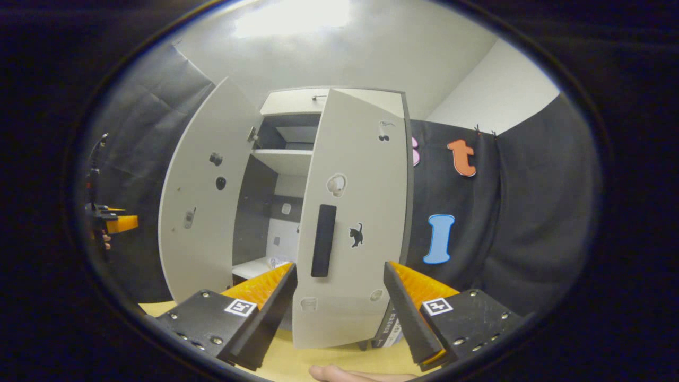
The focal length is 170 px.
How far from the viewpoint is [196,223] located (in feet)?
0.94

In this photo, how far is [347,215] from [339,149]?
16.6cm

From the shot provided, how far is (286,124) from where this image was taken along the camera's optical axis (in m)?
0.60

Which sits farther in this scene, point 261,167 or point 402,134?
point 261,167

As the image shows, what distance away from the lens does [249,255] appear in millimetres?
562

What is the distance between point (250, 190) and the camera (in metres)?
0.55

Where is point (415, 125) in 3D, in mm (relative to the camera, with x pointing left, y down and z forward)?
(-503, -525, 967)

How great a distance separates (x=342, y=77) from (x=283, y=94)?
1.44 metres

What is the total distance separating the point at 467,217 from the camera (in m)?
0.79

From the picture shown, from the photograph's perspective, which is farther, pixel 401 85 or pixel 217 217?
pixel 401 85

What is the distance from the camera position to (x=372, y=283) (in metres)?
0.35

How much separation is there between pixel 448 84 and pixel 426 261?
7.010 feet

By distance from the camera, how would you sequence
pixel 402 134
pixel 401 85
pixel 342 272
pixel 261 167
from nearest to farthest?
1. pixel 342 272
2. pixel 402 134
3. pixel 261 167
4. pixel 401 85

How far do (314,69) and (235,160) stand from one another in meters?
1.68

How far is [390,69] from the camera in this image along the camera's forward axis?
1.30 metres

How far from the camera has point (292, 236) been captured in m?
0.73

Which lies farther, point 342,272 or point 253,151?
point 253,151

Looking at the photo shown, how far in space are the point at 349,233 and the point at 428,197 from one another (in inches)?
27.95

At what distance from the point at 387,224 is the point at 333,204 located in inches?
5.65

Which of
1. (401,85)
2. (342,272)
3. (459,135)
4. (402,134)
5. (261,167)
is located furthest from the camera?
(401,85)

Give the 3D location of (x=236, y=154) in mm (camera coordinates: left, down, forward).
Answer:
(304, -134, 420)

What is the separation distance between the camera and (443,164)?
34.75 inches

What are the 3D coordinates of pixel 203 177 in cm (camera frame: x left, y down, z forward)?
(32.3, -4.7, 30.6)
